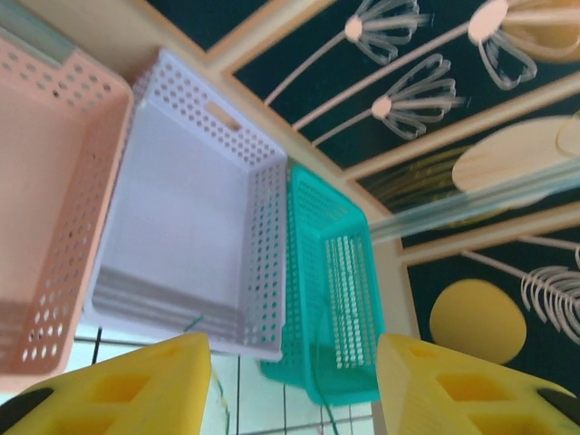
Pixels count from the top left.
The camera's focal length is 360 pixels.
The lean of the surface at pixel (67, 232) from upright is 4°.
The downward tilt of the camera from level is 32°.
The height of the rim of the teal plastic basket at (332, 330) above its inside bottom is 10 cm.
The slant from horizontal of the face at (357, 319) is 79°.
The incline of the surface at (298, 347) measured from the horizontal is 67°.
